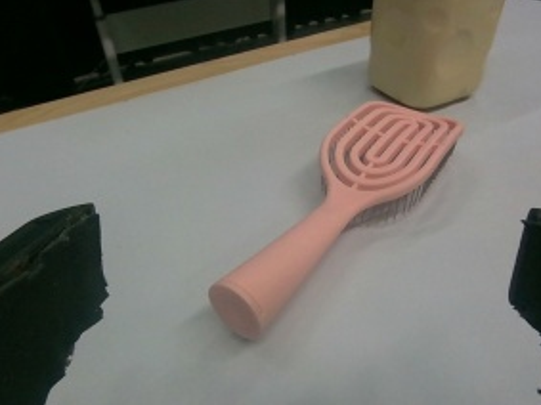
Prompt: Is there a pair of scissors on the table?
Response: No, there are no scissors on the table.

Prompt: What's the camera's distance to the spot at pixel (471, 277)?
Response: Approximately 8.7 inches.

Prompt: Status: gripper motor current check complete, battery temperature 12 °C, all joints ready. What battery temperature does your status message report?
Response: The status message reports a battery temperature of 12 °C.

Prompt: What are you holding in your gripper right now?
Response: Nothing

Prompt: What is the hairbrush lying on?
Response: The hairbrush is lying on a pale, flat tabletop.

